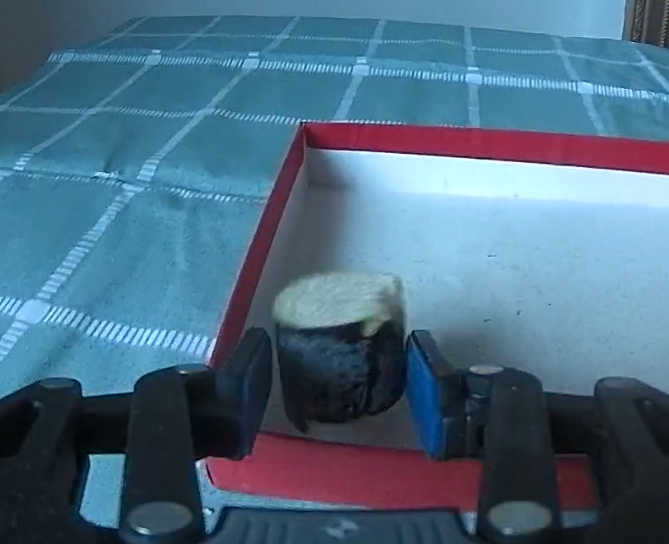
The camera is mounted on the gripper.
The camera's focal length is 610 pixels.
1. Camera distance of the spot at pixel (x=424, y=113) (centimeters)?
40
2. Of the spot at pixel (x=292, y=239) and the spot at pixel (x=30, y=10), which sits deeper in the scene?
spot at pixel (x=30, y=10)
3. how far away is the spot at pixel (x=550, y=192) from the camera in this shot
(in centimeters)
29
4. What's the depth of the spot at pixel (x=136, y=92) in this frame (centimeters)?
43
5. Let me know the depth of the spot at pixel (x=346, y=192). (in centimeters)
30
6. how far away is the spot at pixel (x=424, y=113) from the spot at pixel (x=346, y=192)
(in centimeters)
13
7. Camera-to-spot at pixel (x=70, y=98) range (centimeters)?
43
